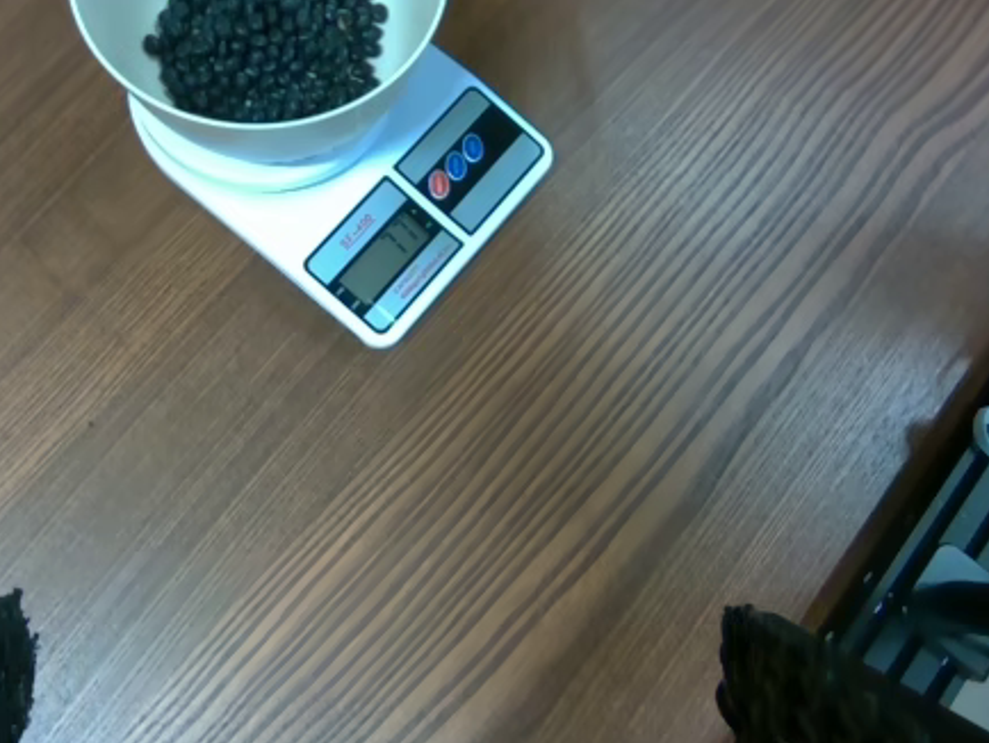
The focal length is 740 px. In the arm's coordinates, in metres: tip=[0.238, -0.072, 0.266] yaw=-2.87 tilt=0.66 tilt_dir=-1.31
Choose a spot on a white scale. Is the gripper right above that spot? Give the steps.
White scale: at (372, 219)
Spot straight below the gripper: (380, 563)
Offset right in the picture ≈ -0.007 m
Offset up in the picture ≈ 0.173 m
Picture right, in the arm's axes = (cos(yaw), sin(yaw)) = (cos(-2.87), sin(-2.87)) = (-0.963, -0.268)
Picture up, in the arm's axes = (-sin(yaw), cos(yaw)) = (0.268, -0.963)
Move = offset right · picture right + offset up · picture up = -0.007 · (-0.963, -0.268) + 0.173 · (0.268, -0.963) = (0.053, -0.165) m
New position = tip + move = (0.238, -0.072) + (0.053, -0.165) = (0.291, -0.237) m
Distance to move = √(0.053² + (-0.165)²) = 0.173 m
Lined up (within 0.02 m)? 0.173 ≥ 0.02, so no
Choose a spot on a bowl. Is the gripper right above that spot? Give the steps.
Bowl: at (281, 147)
Spot straight below the gripper: (380, 563)
Offset right in the picture ≈ -0.047 m
Offset up in the picture ≈ 0.181 m
Picture right, in the arm's axes = (cos(yaw), sin(yaw)) = (cos(-2.87), sin(-2.87)) = (-0.963, -0.268)
Picture up, in the arm's axes = (-sin(yaw), cos(yaw)) = (0.268, -0.963)
Move = offset right · picture right + offset up · picture up = -0.047 · (-0.963, -0.268) + 0.181 · (0.268, -0.963) = (0.094, -0.162) m
New position = tip + move = (0.238, -0.072) + (0.094, -0.162) = (0.332, -0.234) m
Distance to move = √(0.094² + (-0.162)²) = 0.187 m
Lined up (within 0.02 m)? 0.187 ≥ 0.02, so no
